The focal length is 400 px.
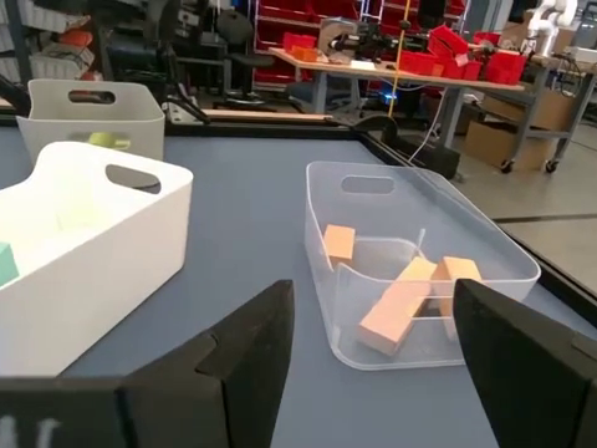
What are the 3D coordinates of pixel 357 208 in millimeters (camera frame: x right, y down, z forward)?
(62, -16, 413)

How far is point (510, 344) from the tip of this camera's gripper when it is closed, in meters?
0.04

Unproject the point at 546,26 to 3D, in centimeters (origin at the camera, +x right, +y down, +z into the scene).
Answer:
(181.3, -144.4, 277.3)

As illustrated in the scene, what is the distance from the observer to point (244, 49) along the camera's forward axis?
12.324 ft

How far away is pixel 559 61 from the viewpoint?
110.97 inches

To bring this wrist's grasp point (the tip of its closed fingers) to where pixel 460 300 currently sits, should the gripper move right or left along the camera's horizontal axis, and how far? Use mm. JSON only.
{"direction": "right", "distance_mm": 21}

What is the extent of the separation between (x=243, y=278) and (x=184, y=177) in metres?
0.10

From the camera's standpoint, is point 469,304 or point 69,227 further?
point 69,227

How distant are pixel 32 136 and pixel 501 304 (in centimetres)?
44.9

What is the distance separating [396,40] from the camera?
277.2cm

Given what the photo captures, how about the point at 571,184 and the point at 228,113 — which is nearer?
the point at 228,113

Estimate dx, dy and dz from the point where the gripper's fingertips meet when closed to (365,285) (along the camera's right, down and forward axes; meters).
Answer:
(0.019, 0.017, 0.122)

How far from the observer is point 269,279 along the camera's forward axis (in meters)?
0.35

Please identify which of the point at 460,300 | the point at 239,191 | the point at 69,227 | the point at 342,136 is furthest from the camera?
the point at 342,136

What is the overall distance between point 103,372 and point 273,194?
0.29m

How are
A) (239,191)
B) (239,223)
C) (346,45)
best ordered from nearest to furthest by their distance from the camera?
(239,223)
(239,191)
(346,45)

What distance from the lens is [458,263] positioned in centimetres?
31.5

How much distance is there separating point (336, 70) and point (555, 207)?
185.7 cm

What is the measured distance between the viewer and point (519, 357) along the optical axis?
71 millimetres

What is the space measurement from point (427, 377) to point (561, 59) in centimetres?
344.5

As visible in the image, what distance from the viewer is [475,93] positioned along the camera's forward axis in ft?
11.73

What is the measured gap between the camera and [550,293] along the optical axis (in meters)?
0.37

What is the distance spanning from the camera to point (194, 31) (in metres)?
0.46

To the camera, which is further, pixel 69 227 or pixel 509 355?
pixel 69 227

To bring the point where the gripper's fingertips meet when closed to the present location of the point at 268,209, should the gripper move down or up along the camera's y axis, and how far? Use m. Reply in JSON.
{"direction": "up", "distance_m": 0.035}

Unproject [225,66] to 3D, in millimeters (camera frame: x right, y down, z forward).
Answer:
(-666, -1456, 3784)

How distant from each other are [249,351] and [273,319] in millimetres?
14
